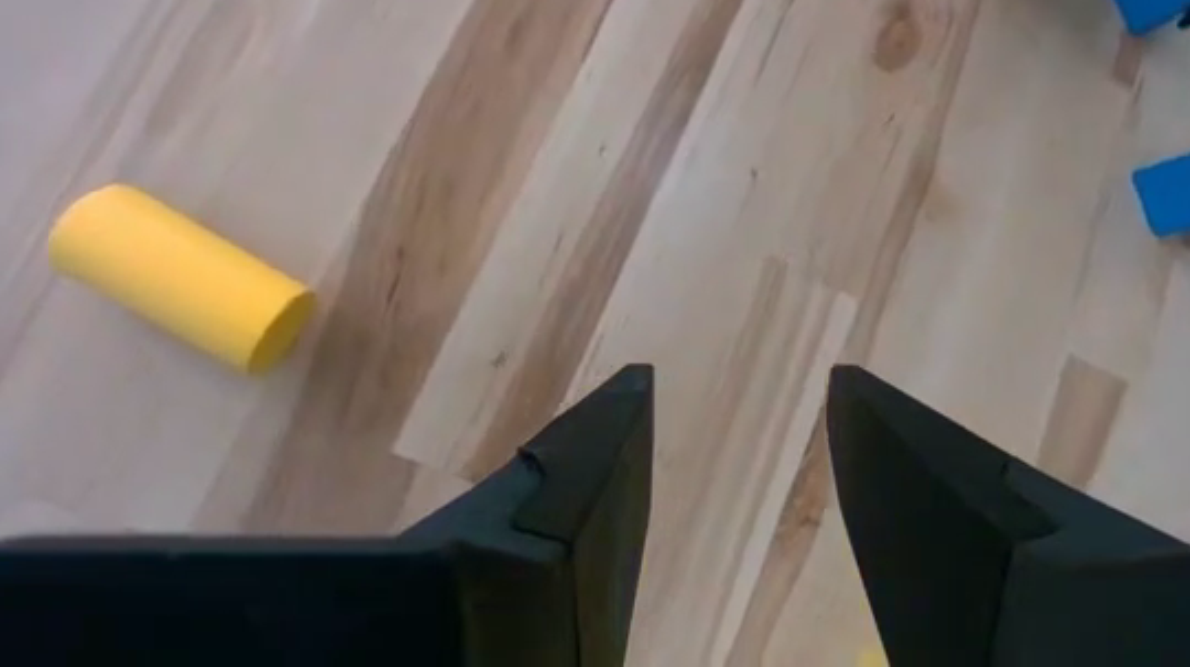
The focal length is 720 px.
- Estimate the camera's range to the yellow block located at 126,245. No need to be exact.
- Its depth is about 20 cm.
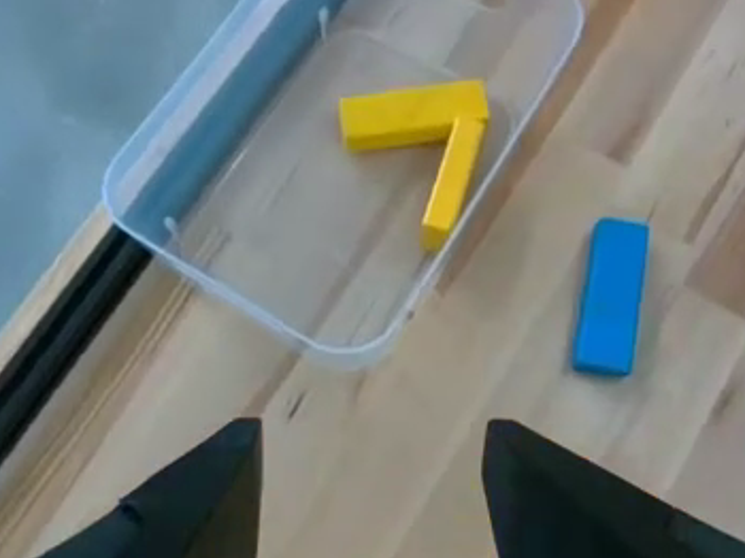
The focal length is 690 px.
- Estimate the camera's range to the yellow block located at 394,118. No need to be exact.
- Its depth is about 36 cm.
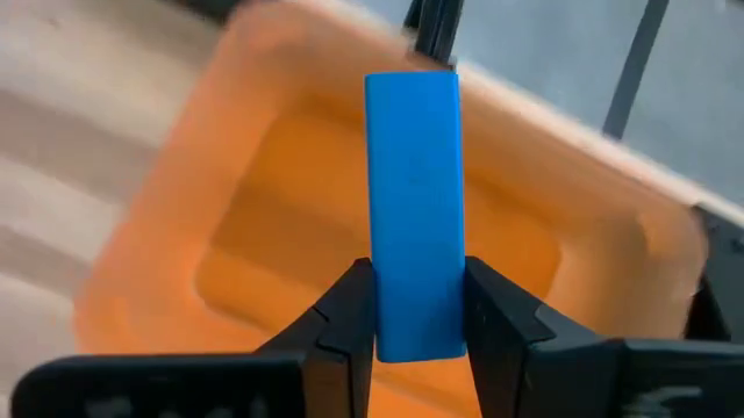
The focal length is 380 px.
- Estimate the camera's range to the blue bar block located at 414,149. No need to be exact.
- Its depth is about 10 cm.
